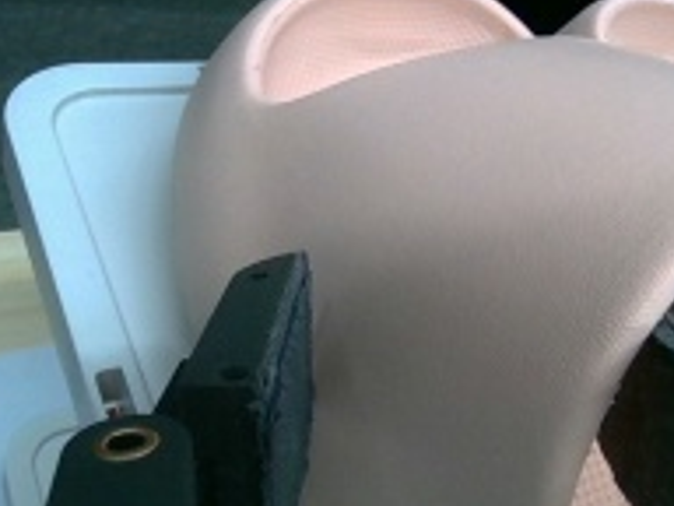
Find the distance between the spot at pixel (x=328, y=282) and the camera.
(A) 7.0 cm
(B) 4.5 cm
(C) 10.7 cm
(C) 10.7 cm

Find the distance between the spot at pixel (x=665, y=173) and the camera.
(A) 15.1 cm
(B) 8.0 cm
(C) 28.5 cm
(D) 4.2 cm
(B) 8.0 cm

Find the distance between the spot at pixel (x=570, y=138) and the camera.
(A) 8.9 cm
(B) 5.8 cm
(A) 8.9 cm

